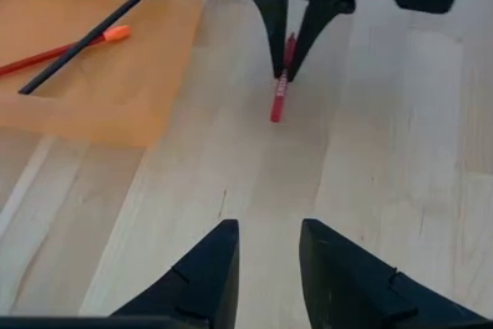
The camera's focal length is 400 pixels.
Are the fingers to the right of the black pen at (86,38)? yes
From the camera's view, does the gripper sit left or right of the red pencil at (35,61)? right
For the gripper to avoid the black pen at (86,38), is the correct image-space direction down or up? down
